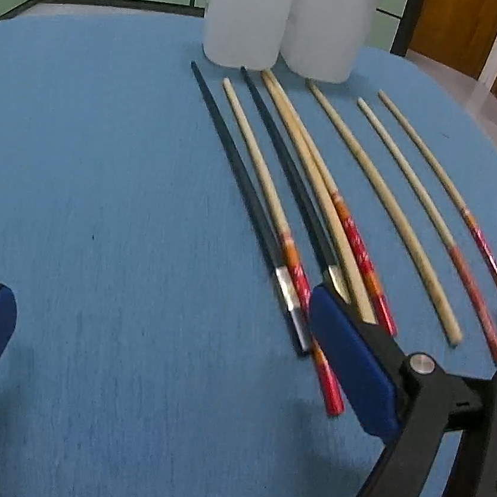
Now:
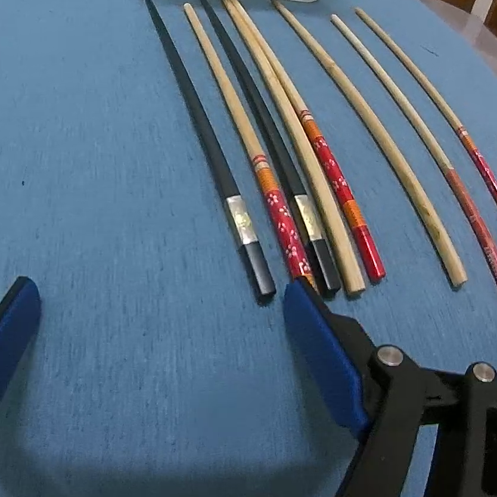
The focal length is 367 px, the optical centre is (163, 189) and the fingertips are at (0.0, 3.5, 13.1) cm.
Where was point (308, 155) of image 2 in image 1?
[339, 232]
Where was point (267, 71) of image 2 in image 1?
[304, 153]
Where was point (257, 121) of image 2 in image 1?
[296, 199]
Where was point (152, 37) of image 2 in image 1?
[201, 109]
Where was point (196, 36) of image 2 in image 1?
[234, 110]
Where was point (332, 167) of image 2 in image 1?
[357, 243]
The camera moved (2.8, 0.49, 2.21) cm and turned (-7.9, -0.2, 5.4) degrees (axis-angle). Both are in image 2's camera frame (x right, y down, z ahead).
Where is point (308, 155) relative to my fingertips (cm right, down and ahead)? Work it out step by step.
Match in image 1: (339, 232)
Lens distortion: too large to triangulate
Depth ≈ 14.7 cm
Right of the camera ≈ 6.2 cm
Down from the camera ≈ -1.4 cm
From the fingertips = (right, down, depth) - fingertips = (6.2, -1.4, 14.7) - (0.0, 3.5, 13.1) = (6.2, -4.9, 1.6) cm
Between the fingers? no
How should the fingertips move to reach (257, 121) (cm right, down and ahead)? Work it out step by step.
Match in image 1: (296, 199)
Lens distortion: too large to triangulate
Depth ≈ 16.5 cm
Right of the camera ≈ 4.4 cm
Down from the camera ≈ -3.2 cm
From the fingertips = (right, down, depth) - fingertips = (4.4, -3.2, 16.5) - (0.0, 3.5, 13.1) = (4.4, -6.7, 3.4) cm
Between the fingers? no
